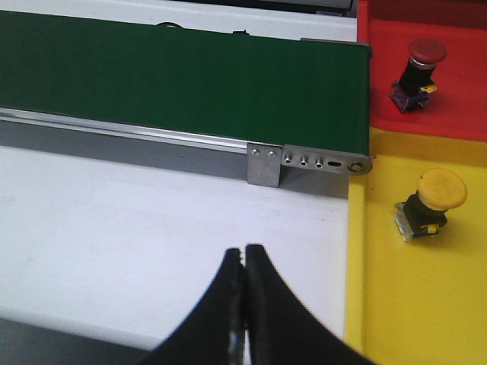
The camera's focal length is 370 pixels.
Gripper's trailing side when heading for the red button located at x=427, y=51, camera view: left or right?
Left
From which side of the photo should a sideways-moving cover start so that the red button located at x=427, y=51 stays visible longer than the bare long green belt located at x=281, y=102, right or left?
Left
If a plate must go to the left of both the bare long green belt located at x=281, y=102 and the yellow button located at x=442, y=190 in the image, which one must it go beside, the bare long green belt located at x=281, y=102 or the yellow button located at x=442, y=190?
The bare long green belt
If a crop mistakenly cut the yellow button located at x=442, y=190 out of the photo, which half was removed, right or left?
Right
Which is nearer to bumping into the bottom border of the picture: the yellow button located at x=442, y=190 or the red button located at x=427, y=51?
The yellow button
